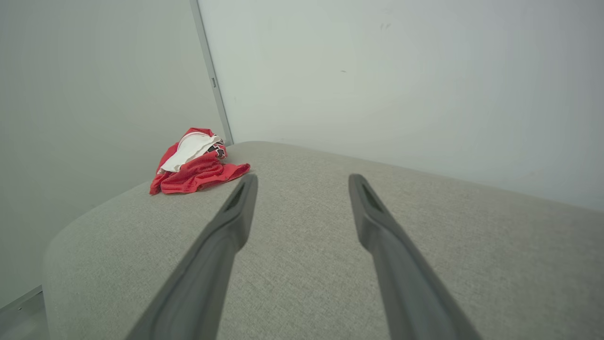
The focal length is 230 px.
Need to know if point 335,47 is further from the camera than point 277,306.
yes
Could you estimate how far the spot at 196,167 is from the camera, in centimeters?
42.6 centimetres
Could you estimate how far point 335,279 is from the camera, in centimeters?
22.5 centimetres
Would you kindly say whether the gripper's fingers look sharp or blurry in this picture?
The gripper's fingers look somewhat blurry.
Any idea how far the spot at 196,167 is from point 335,47, in centimeters?
44.6 centimetres
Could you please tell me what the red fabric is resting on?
On the grey surface
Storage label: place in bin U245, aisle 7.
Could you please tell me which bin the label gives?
Bin U245
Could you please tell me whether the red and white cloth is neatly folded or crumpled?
The red and white cloth is crumpled in a loose heap.
